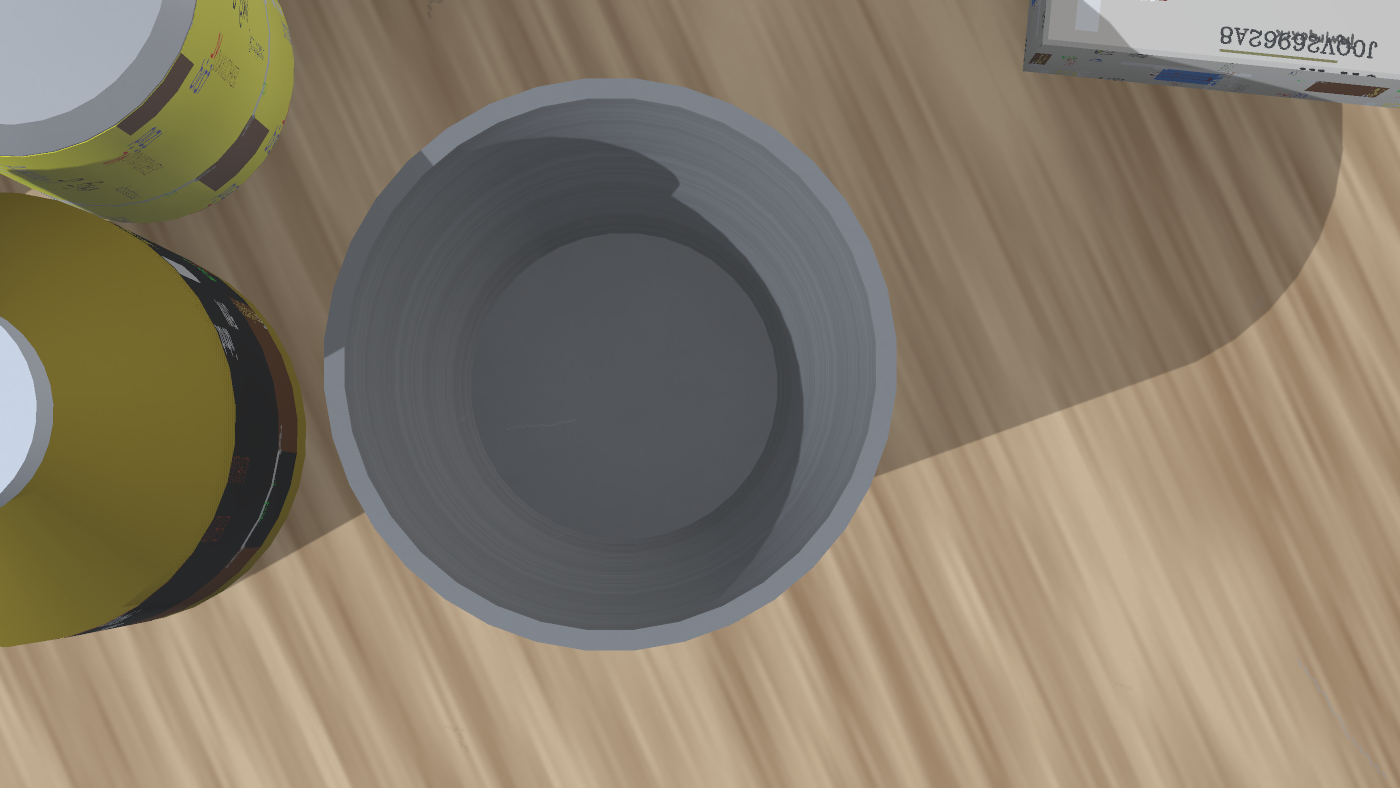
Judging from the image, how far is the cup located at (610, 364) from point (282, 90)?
~7.3 centimetres
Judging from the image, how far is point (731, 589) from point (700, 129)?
~6.9 centimetres
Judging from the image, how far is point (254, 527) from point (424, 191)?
~8.1 centimetres
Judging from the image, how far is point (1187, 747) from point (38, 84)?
~24.3 centimetres
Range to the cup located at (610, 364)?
~66.7 centimetres
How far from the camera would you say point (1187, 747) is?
~66.9 centimetres
